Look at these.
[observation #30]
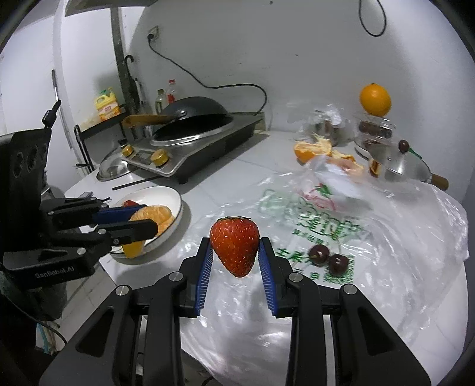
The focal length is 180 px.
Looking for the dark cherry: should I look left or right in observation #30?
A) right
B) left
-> A) right
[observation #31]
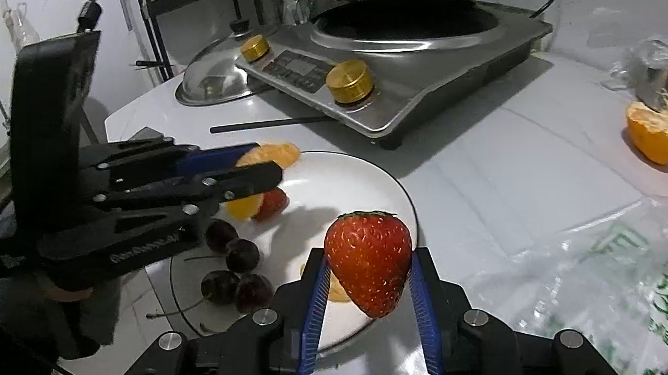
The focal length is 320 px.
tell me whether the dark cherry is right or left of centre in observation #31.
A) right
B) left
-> B) left
